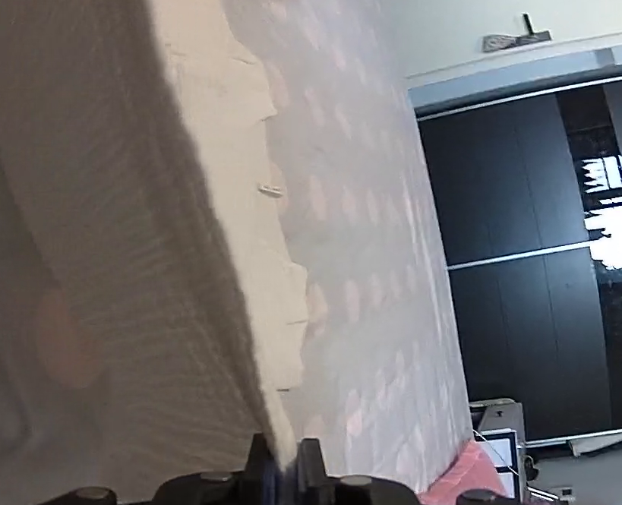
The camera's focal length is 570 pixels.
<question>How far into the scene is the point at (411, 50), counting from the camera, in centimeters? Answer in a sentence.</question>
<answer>The camera is separated from the point at (411, 50) by 271.4 centimeters.</answer>
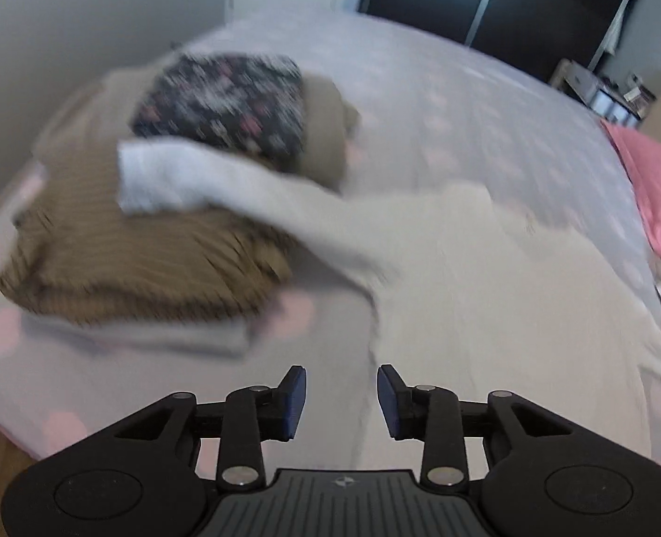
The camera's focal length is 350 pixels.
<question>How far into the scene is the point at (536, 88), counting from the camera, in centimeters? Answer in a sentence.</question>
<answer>The camera is separated from the point at (536, 88) by 103.0 centimeters.</answer>
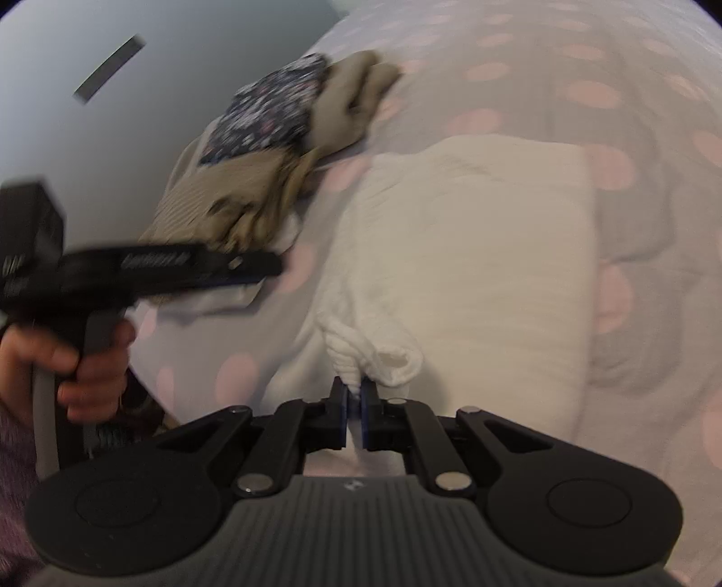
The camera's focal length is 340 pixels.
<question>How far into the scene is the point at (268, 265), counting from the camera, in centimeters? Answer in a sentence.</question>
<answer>The camera is separated from the point at (268, 265) by 21.7 centimeters.</answer>
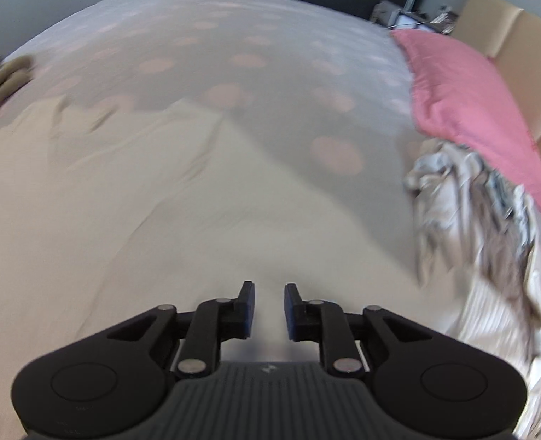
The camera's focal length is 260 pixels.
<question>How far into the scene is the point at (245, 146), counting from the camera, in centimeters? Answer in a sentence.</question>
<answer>The camera is separated from the point at (245, 146) by 31.4 centimeters.</answer>
